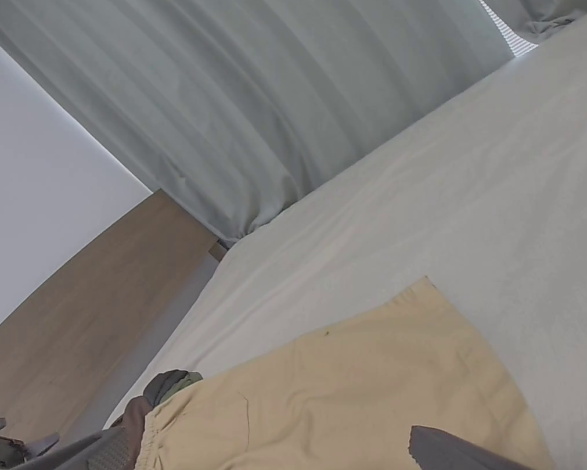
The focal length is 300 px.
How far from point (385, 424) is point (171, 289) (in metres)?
1.135

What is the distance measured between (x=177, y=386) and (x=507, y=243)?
23.23 inches

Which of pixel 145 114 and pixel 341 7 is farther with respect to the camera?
pixel 145 114

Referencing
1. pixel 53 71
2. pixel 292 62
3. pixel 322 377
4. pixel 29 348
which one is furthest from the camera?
pixel 53 71

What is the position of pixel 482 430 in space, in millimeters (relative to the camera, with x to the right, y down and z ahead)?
(135, 129, 162)

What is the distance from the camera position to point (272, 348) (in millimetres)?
465

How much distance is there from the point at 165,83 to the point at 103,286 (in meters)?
0.861

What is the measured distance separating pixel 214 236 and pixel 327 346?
1.235m

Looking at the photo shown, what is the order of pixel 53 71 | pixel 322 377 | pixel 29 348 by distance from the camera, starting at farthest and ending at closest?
1. pixel 53 71
2. pixel 29 348
3. pixel 322 377

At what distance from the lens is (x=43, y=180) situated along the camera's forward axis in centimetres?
106.5

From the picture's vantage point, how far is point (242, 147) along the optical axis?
1233 mm

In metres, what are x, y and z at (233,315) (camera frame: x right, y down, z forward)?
(-0.149, 0.198, 0.716)

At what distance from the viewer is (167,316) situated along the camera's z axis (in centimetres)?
111.0

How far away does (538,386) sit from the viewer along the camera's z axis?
0.159 meters

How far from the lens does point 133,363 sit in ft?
3.026

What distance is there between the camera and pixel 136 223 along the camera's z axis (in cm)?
123.6

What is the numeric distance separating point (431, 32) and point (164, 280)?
4.360 ft

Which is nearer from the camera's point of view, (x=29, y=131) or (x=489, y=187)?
(x=489, y=187)

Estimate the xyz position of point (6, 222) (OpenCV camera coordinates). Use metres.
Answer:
(-1.104, -0.093, 0.872)

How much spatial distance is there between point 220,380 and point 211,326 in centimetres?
38.1

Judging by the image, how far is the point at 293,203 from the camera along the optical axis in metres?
1.294

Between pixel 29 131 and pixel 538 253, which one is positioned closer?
pixel 538 253

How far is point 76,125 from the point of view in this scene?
1.317m
